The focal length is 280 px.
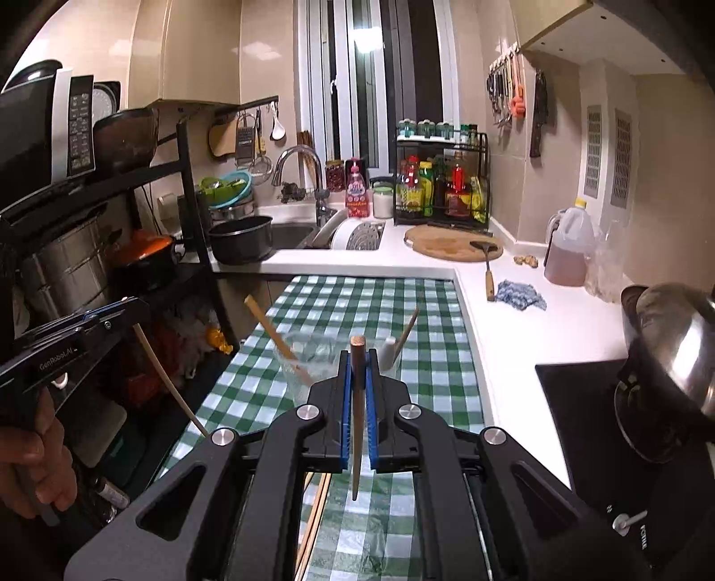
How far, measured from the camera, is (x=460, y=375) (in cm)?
46.4

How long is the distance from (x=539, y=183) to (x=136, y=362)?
4.510 feet

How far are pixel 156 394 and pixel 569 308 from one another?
47.82 inches

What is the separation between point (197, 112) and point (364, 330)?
135.8 centimetres

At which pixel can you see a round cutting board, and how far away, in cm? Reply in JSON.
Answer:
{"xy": [452, 243], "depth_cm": 85.8}

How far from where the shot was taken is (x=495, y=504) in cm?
4.6

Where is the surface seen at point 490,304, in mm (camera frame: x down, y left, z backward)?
(26, -300, -569)

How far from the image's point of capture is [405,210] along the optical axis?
3.546 feet

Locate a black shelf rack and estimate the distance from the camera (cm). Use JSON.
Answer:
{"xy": [185, 160], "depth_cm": 65.7}

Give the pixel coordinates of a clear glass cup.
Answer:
(308, 367)

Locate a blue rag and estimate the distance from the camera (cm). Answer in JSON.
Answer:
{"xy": [521, 294], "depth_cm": 54.6}

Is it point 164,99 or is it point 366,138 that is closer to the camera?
point 164,99

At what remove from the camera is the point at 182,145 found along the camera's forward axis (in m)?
0.630

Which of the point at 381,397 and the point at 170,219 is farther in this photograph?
the point at 170,219

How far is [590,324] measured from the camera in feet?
1.515

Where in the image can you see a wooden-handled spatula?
(489, 267)

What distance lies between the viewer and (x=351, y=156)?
1251 mm

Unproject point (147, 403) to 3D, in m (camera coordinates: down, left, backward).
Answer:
(0.339, 0.642, -0.604)

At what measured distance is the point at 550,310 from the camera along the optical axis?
52.5 cm

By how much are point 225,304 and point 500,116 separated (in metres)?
1.261

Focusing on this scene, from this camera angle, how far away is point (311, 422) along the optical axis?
0.075 m

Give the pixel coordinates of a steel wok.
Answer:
(670,357)

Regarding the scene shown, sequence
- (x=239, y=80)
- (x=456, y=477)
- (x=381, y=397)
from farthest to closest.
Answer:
(x=239, y=80) → (x=381, y=397) → (x=456, y=477)
